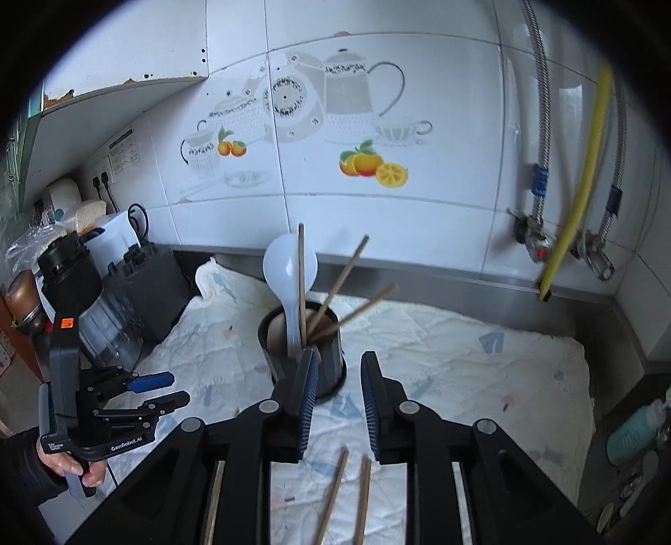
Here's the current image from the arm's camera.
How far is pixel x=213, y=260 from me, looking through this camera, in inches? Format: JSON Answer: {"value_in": 20.0}
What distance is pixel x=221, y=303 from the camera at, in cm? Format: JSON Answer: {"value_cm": 53.5}
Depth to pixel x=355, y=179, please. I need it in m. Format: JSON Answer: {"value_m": 0.357}
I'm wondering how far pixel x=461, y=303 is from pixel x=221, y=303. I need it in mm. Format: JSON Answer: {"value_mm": 486}
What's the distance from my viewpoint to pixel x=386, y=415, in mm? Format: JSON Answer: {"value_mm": 73}
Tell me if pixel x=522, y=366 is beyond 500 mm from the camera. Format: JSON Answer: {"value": false}
